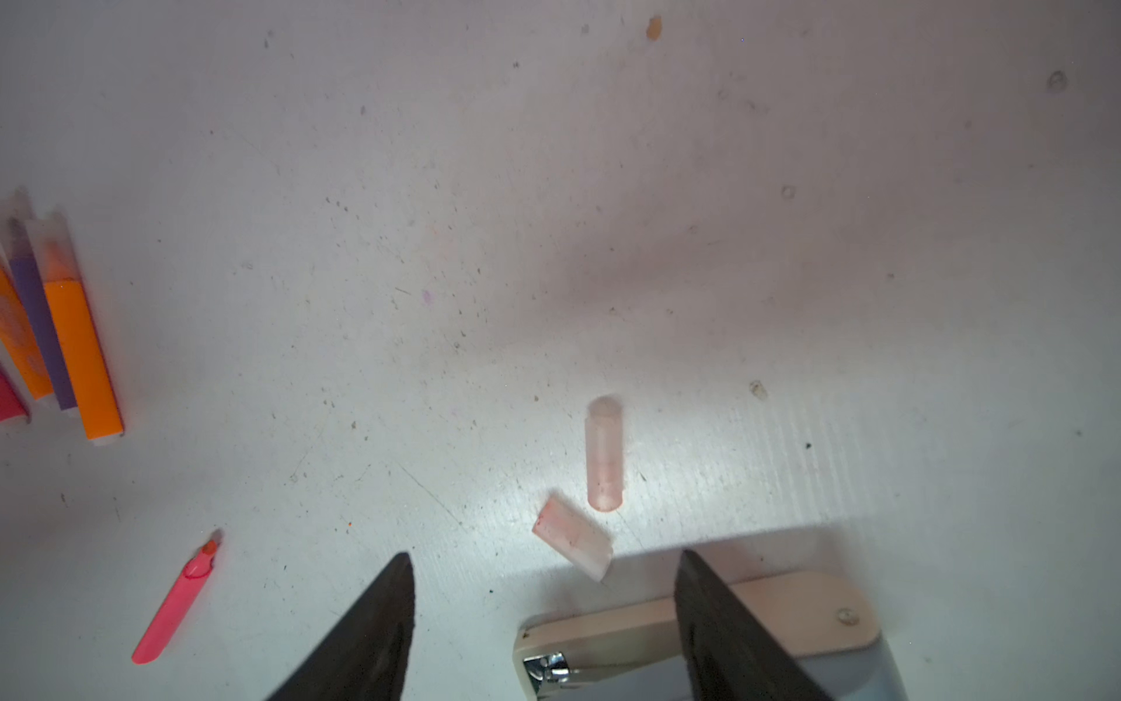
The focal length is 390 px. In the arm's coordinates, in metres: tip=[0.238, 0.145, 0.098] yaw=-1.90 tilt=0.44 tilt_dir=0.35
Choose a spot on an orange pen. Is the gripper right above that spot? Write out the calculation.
Orange pen: at (72, 312)
Spot straight below the gripper: (586, 446)
Offset right in the picture ≈ -0.318 m
Offset up in the picture ≈ 0.054 m
Picture right, in the arm's axes = (cos(yaw), sin(yaw)) = (cos(-1.90), sin(-1.90)) = (-0.323, -0.946)
Picture up, in the arm's axes = (-sin(yaw), cos(yaw)) = (0.946, -0.323)
Move = offset right × picture right + offset up × picture up = -0.318 × (-0.323, -0.946) + 0.054 × (0.946, -0.323) = (0.154, 0.283) m
Target = tip + move = (0.238, 0.145) + (0.154, 0.283) = (0.392, 0.428) m
Distance to move = √(0.154² + 0.283²) = 0.322 m
Lined up (within 0.02 m)? 0.322 ≥ 0.02, so no
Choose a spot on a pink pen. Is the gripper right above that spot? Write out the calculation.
Pink pen: at (196, 573)
Spot straight below the gripper: (586, 446)
Offset right in the picture ≈ -0.242 m
Offset up in the picture ≈ -0.098 m
Picture right, in the arm's axes = (cos(yaw), sin(yaw)) = (cos(-1.90), sin(-1.90)) = (-0.323, -0.946)
Picture up, in the arm's axes = (-sin(yaw), cos(yaw)) = (0.946, -0.323)
Move = offset right × picture right + offset up × picture up = -0.242 × (-0.323, -0.946) + (-0.098) × (0.946, -0.323) = (-0.015, 0.261) m
Target = tip + move = (0.238, 0.145) + (-0.015, 0.261) = (0.223, 0.406) m
Distance to move = √((-0.015)² + 0.261²) = 0.261 m
Lined up (within 0.02 m)? 0.261 ≥ 0.02, so no
